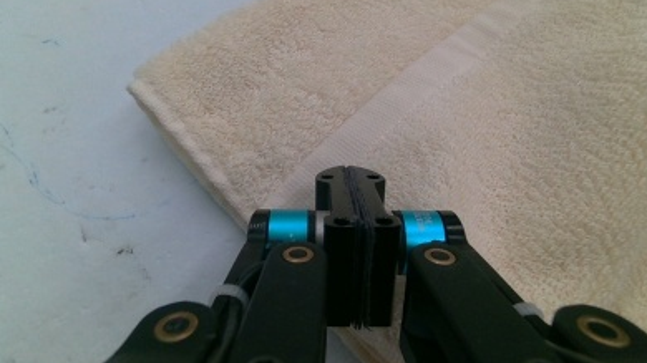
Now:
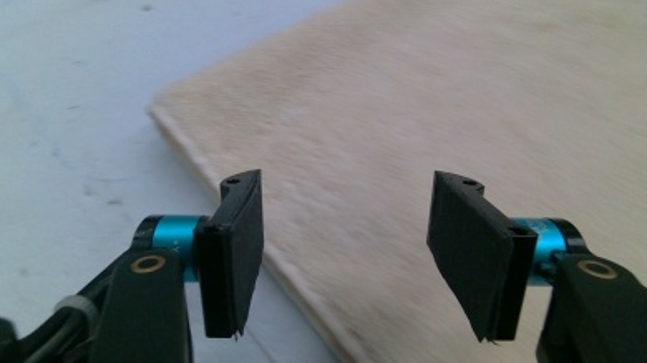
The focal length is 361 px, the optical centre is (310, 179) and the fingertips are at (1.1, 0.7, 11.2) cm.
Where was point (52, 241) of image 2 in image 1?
[46, 313]
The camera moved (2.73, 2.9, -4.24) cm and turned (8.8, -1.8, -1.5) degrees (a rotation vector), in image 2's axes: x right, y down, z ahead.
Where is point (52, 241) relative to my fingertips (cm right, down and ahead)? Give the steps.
In image 1: (46, 313)
Lens distortion: small
Without the rotation = (46, 313) rotated by (-8.8, 1.8, 1.5) degrees = (41, 369)
Shift in y = 369 - 241 = 128 px
Pixels from centre = 369 - 179 = 190 px
Depth = (focal length * move down - pixels from centre * move ahead) / shift = (361 * 2.9 - 190 * (-4.24)) / 128 = (1046.9 - (-805.6)) / 128 = 1852.5 / 128 = 14.5 cm
Right of the camera = (x - centre x) * depth / focal length = (52 - 310) * 14.5 / 361 = -10.4 cm
Down from the camera = (y - centre y) * depth / focal length = (241 - 179) * 14.5 / 361 = 2.5 cm
Offset = (right, down, depth) - fingertips = (-10.4, 2.5, 14.5) - (1.1, 0.7, 11.2) = (-11.5, 1.8, 3.3) cm
Between the fingers? no
